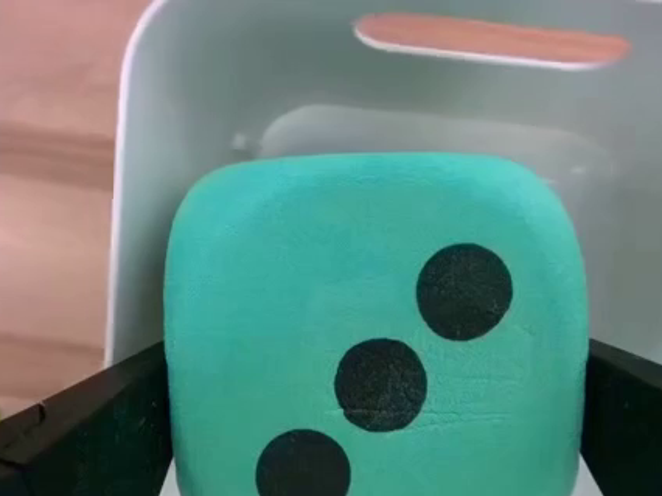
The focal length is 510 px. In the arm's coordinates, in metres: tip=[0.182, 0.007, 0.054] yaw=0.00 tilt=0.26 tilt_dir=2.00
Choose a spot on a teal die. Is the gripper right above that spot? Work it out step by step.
Teal die: at (376, 325)
Spot straight below the gripper: (383, 363)
Error right in the picture ~ -0.001 m
Error up in the picture ~ 0.012 m
Picture right, in the arm's axes = (cos(yaw), sin(yaw)) = (cos(0.00), sin(0.00)) = (1.000, 0.000)
Picture up, in the arm's axes = (-sin(yaw), cos(yaw)) = (0.000, 1.000)
Move = error right * picture right + error up * picture up = -0.001 * (1.000, 0.000) + 0.012 * (0.000, 1.000) = (-0.001, 0.012) m
Goal = tip + move = (0.182, 0.007) + (-0.001, 0.012) = (0.181, 0.019) m
Length of the move = sqrt((-0.001)**2 + 0.012**2) = 0.012 m
Lined up (within 0.02 m)? 0.012 < 0.02, so yes
